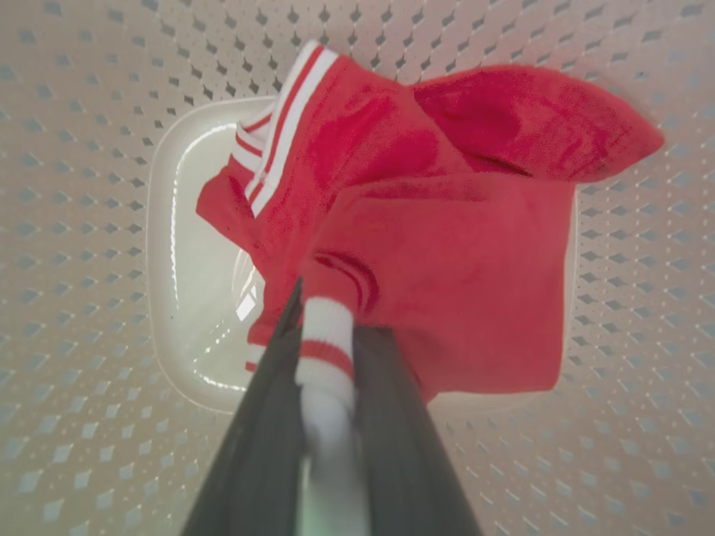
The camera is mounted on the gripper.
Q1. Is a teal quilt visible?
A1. no

Q2. Point to the basket, then give the depth in centimeters. Don't guess: give "None" if it isn't shown.
A2. column 15, row 224, 12 centimeters

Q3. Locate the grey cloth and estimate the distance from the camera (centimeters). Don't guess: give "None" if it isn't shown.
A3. None

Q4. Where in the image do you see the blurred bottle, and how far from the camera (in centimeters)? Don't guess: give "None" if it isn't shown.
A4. None

